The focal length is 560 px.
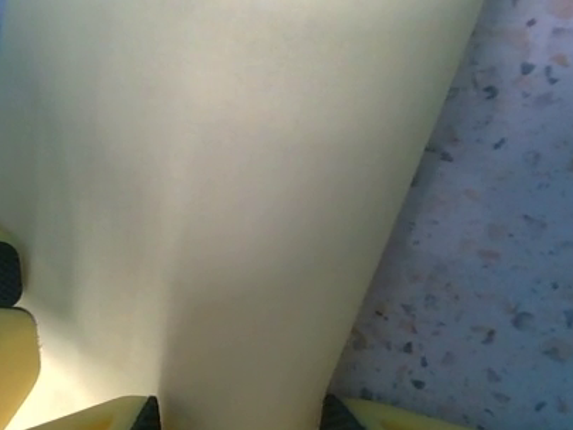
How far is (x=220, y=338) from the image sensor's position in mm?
97

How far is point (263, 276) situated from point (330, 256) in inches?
0.47

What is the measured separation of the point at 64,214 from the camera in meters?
0.110

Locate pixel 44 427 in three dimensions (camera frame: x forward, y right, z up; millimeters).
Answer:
(75, -34, -30)

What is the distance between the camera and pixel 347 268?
0.290 feet

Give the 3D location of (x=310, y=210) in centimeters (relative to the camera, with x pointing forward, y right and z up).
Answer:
(8.8, 0.4, 0.1)

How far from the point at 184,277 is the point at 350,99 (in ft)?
0.140

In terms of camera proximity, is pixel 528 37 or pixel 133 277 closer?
pixel 528 37

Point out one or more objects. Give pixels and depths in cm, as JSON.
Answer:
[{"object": "narrowing paper", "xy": [248, 115], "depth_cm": 9.0}]

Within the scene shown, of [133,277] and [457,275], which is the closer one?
[457,275]

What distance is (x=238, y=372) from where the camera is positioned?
9.7cm

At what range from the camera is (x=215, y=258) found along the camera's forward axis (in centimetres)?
9.6

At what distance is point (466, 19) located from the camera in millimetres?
78

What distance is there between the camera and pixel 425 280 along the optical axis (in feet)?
0.280

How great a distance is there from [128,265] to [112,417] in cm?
3.4

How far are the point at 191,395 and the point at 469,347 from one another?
50mm

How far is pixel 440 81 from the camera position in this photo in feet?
0.264
